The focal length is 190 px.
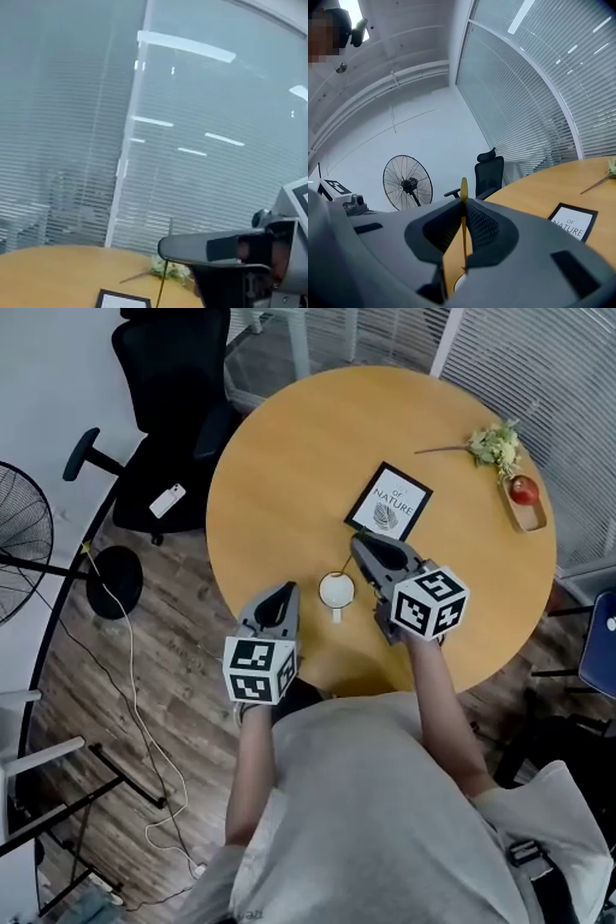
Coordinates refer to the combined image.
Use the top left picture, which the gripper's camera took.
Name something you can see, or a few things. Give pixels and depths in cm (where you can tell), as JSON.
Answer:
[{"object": "thin spoon", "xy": [160, 288]}, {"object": "round wooden table", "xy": [5, 288], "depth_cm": 28.9}, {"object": "framed card", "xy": [123, 303], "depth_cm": 38.7}]

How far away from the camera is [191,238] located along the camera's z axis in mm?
176

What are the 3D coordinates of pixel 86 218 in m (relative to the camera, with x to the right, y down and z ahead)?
(-0.317, 0.302, 0.834)

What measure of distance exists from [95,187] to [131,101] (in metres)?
0.442

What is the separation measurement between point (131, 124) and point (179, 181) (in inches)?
13.64

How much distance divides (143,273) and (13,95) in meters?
1.064

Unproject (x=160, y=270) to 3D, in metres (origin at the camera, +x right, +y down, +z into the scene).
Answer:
(0.045, 0.414, 0.616)

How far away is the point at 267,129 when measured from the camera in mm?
1066

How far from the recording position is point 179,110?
3.230ft

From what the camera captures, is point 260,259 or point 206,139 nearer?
point 260,259

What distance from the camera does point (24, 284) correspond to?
0.335 m

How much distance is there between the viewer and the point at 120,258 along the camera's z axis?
0.699 metres

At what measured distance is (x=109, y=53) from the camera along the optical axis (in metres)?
0.976

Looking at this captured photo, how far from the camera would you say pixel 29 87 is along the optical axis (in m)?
0.876

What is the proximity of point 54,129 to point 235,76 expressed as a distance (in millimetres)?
968

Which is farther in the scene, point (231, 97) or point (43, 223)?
point (231, 97)

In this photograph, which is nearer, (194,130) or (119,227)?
(119,227)

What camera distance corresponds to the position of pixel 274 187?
1032 mm
